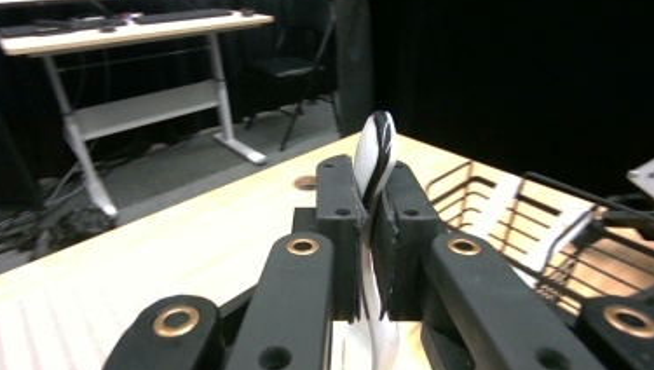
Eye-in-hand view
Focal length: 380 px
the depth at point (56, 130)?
184.2 cm or so.
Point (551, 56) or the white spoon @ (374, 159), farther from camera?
Point (551, 56), it's more distant.
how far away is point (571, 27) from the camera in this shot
Point (571, 27) sits about 95.9 cm away.
